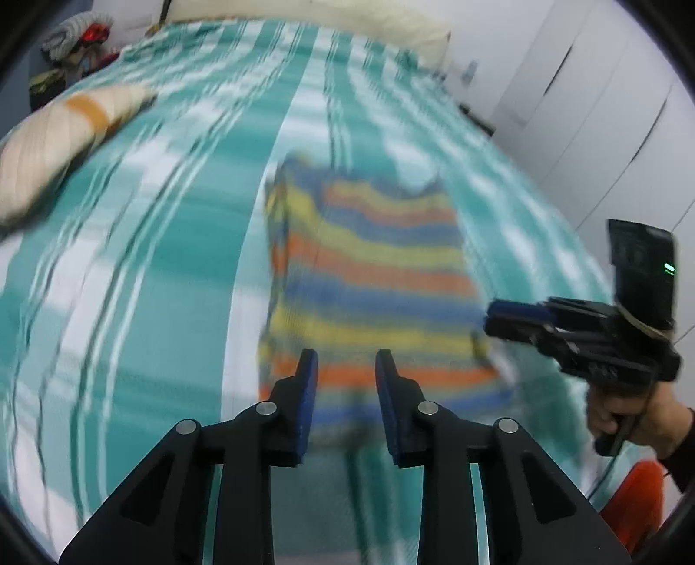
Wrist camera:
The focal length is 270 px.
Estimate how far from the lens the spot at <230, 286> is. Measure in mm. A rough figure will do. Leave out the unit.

181

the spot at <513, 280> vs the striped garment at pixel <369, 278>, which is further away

spot at <513, 280>

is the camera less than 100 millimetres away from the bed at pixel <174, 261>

nope

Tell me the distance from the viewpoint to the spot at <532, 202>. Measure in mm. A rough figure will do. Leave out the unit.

522

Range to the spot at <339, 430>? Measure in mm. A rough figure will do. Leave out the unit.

148

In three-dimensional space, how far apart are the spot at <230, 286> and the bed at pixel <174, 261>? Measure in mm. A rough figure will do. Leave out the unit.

52

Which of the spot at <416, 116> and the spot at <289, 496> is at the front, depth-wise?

spot at <289, 496>

